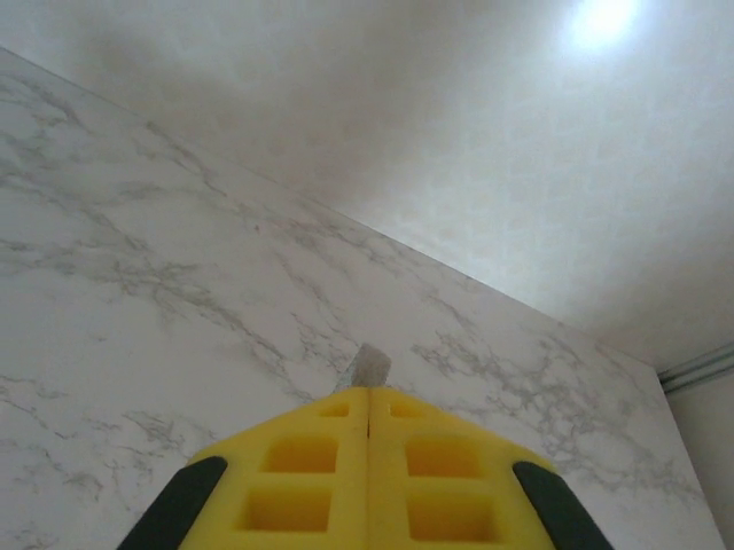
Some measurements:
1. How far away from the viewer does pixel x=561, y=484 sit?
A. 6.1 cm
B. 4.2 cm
A
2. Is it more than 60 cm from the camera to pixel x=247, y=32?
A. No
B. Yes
A
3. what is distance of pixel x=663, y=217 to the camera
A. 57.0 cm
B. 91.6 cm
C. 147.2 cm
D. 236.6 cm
A
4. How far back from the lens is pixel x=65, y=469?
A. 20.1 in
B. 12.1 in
B
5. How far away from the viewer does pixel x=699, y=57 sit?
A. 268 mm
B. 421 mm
B
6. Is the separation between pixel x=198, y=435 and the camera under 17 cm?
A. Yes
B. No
B
